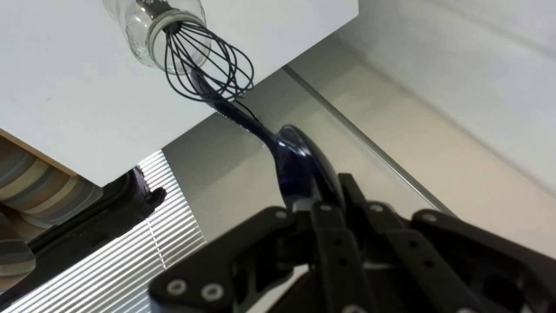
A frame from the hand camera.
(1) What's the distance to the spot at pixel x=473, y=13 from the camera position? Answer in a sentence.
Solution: Along the camera's viewing axis, the spot at pixel x=473, y=13 is 0.724 m out.
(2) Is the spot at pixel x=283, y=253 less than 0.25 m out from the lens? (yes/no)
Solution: Yes
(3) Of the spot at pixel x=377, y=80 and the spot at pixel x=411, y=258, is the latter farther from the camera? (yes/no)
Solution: No
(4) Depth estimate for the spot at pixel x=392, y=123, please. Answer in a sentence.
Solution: The spot at pixel x=392, y=123 appears at a camera distance of 0.975 m.
